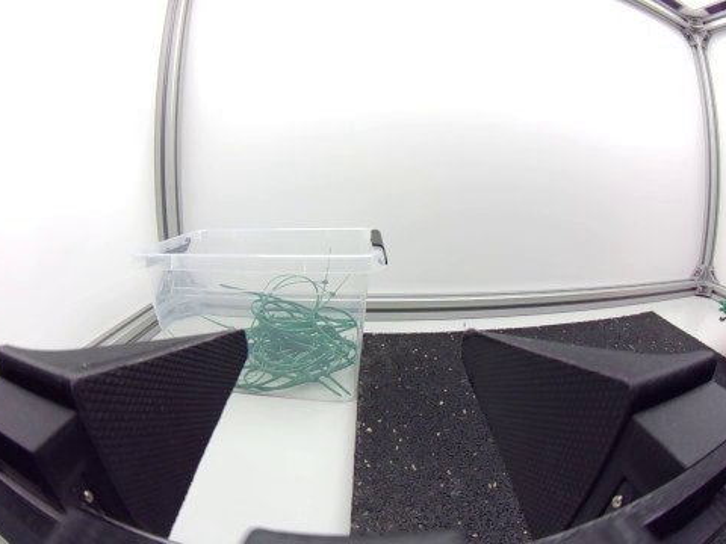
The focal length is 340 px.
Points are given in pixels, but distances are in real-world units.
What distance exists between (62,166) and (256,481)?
44.1 centimetres

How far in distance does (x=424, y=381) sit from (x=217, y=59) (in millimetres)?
658

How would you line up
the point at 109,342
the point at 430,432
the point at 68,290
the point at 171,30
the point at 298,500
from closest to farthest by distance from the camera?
the point at 298,500 → the point at 430,432 → the point at 68,290 → the point at 109,342 → the point at 171,30

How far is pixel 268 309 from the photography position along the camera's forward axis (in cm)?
33.9

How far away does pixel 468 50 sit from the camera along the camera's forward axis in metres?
0.519

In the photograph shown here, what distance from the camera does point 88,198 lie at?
0.370m

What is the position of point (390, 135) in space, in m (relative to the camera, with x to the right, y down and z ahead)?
(0.050, -0.240, 0.569)

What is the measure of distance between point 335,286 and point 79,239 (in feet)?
1.230

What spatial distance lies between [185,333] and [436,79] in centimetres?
56.8

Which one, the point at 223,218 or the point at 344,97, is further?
the point at 223,218

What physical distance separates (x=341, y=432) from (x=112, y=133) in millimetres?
534

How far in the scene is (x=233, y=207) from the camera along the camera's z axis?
606 mm

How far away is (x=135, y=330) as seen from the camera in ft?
1.475

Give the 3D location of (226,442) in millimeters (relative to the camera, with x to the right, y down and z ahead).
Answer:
(-133, 171, 292)

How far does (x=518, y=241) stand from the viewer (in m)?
0.619

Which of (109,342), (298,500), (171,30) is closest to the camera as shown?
(298,500)

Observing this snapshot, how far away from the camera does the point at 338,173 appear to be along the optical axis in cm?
58.9

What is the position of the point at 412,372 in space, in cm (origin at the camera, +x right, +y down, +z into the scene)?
(6.2, 12.6, 41.5)

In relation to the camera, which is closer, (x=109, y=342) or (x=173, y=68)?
(x=109, y=342)

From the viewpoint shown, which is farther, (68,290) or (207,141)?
(207,141)

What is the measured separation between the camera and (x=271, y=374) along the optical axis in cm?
37.0

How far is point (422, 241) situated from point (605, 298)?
0.431 m

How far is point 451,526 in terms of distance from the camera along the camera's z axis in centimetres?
19.4
